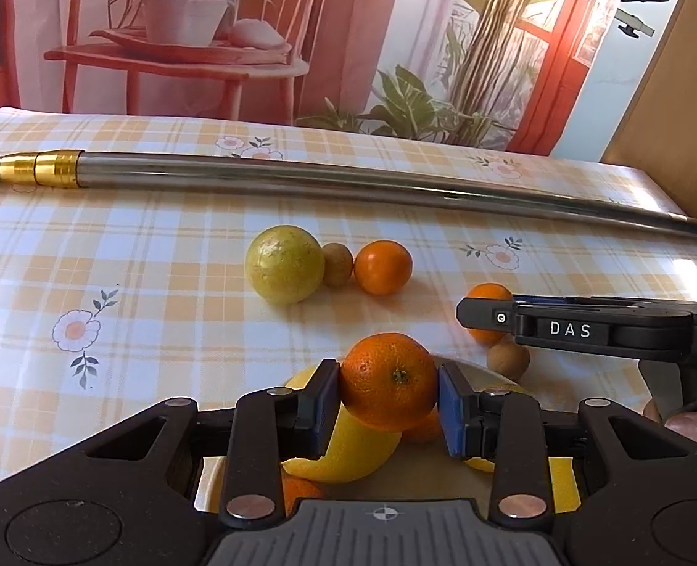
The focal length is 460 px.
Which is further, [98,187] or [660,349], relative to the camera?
[98,187]

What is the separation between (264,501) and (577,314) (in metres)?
0.172

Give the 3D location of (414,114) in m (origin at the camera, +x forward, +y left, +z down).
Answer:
(0.771, -0.113, -0.298)

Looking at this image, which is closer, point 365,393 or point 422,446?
point 365,393

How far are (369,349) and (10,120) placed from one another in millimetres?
491

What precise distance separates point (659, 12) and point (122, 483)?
1.136m

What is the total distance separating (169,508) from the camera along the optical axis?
5.9cm

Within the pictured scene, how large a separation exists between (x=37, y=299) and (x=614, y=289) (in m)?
0.454

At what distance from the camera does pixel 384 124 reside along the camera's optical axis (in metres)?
0.788

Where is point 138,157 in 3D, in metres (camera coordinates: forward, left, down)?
(0.322, 0.165, -0.095)

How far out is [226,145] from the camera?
1.331 ft

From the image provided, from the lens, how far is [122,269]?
276 millimetres

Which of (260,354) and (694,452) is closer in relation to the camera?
(694,452)

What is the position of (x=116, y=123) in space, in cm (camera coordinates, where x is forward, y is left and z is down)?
(40.5, 23.8, -15.7)

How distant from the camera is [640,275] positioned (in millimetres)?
392

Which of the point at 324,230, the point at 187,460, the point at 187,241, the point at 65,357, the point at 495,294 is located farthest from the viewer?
the point at 324,230

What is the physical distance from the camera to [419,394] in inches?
5.22

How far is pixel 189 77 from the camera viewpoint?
679 mm

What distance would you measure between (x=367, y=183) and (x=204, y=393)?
21.2 cm

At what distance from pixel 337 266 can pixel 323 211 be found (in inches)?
3.24

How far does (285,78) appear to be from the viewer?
0.708 meters

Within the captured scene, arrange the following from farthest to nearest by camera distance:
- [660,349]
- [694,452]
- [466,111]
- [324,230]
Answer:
[466,111] → [324,230] → [660,349] → [694,452]

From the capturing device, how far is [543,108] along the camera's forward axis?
756 millimetres
